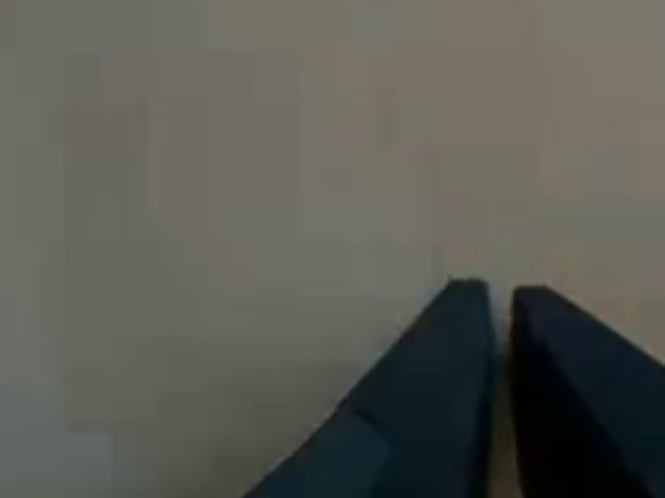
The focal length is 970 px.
Tell which is farther away: the surface at (463, 254) or the surface at (603, 383). Answer: The surface at (463, 254)
Tell me the distance from the viewpoint to the surface at (478, 392). Answer: 7.8 centimeters
Measure how much further back the surface at (111, 222) is relative to the surface at (562, 365). Answer: 3.7 centimeters
What's the depth of the surface at (52, 320) in this frame? Answer: 11.6 centimeters
Tell me the distance from the viewpoint to the surface at (582, 293). Answer: 11.5 centimeters
Give an estimate of the distance between the surface at (582, 293) and the surface at (52, 320). Answer: 6.3 centimeters
